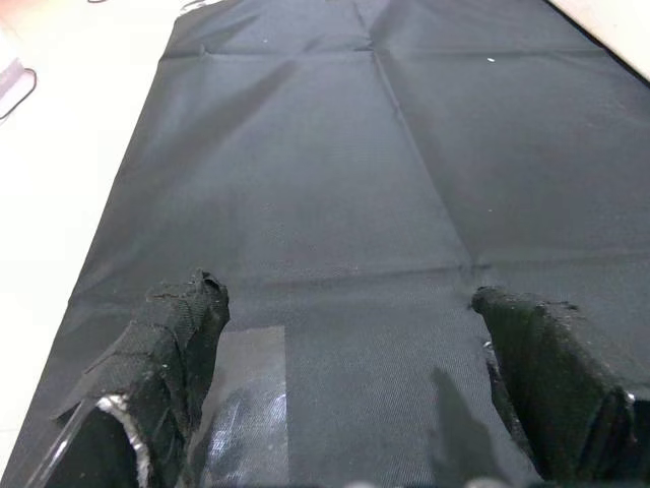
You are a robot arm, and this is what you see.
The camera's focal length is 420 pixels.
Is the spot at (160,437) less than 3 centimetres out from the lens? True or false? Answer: false
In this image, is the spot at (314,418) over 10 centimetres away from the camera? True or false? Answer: true
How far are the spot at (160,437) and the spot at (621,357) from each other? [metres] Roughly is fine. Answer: ~0.08 metres
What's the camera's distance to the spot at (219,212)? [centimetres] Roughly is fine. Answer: ~26 centimetres
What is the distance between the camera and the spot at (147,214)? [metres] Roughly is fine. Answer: ~0.25 metres
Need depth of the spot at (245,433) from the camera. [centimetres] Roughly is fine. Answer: ~17 centimetres
